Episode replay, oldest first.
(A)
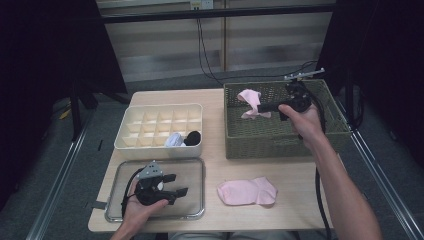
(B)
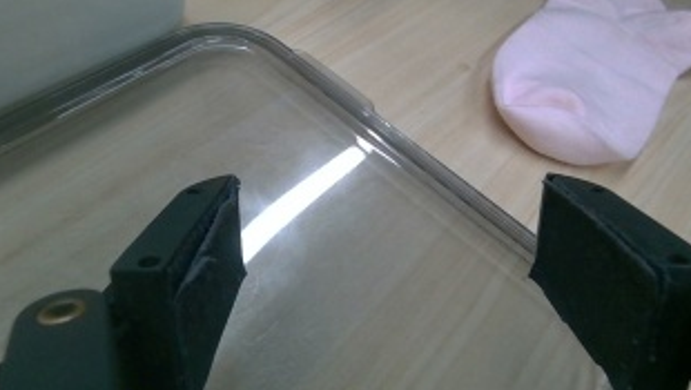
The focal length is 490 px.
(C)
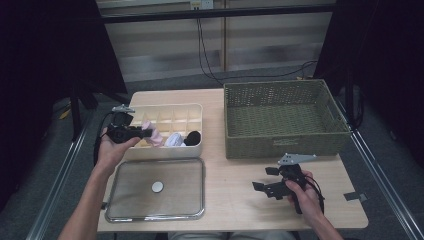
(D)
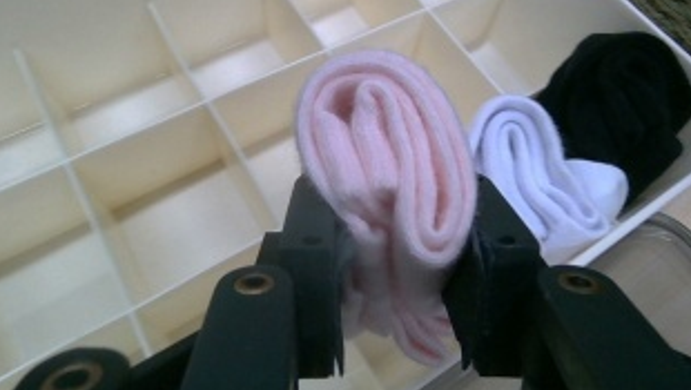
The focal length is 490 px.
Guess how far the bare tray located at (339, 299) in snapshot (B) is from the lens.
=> ~14.9 cm
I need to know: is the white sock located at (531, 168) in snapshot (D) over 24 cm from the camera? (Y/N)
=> N
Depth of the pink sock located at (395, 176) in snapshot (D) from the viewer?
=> ~8.7 cm
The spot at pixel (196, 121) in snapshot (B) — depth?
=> ~17.4 cm
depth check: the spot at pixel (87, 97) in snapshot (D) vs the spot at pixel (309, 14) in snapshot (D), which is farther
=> The spot at pixel (309, 14) in snapshot (D)
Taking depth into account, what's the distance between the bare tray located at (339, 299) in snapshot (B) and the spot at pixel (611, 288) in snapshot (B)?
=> ~8.9 cm
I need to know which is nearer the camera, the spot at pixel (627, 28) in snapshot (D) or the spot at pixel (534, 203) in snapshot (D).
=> The spot at pixel (534, 203) in snapshot (D)
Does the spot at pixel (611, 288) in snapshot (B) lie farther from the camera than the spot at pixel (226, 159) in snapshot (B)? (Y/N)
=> N
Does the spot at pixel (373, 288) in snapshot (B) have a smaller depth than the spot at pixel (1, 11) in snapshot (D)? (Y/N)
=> Y
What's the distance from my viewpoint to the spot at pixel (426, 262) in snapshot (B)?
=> ~16.3 cm
